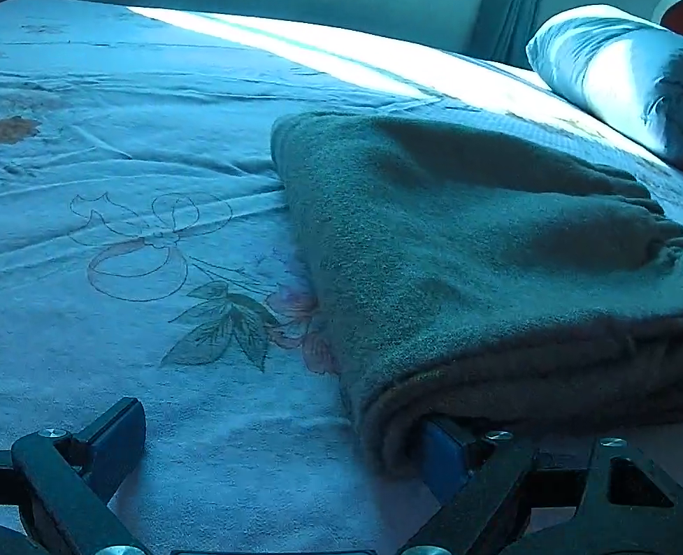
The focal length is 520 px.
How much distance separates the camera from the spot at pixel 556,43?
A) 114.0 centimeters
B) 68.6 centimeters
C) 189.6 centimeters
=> A
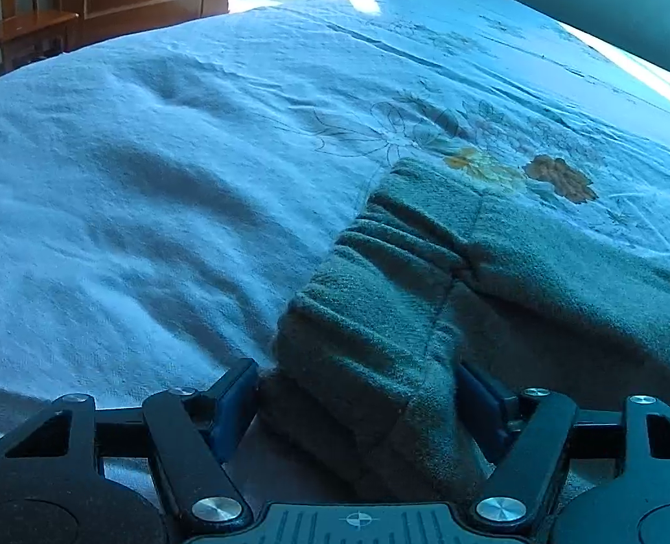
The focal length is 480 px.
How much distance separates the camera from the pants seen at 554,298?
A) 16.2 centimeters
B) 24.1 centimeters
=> A
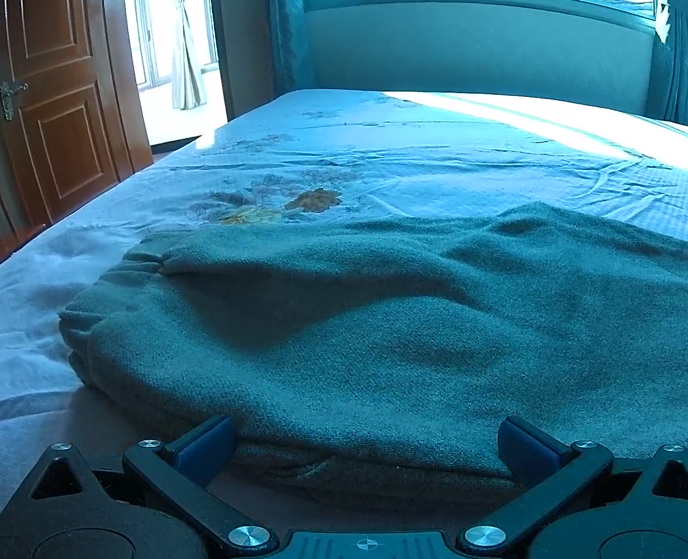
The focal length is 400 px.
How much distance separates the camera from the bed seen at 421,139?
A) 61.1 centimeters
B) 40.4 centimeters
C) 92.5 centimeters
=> A
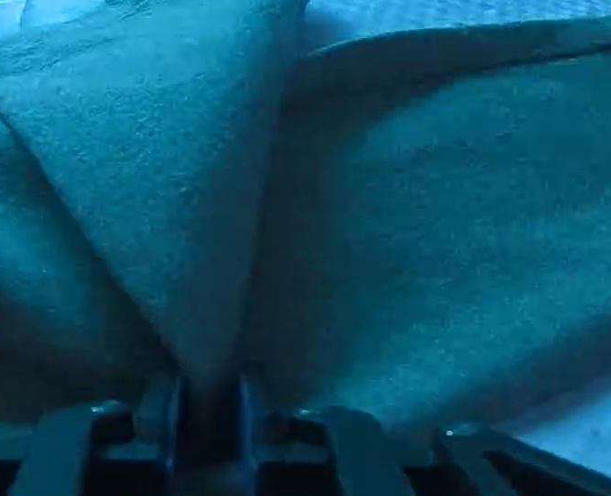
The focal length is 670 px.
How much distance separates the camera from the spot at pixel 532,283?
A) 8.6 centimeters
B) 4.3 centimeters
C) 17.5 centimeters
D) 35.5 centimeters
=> C
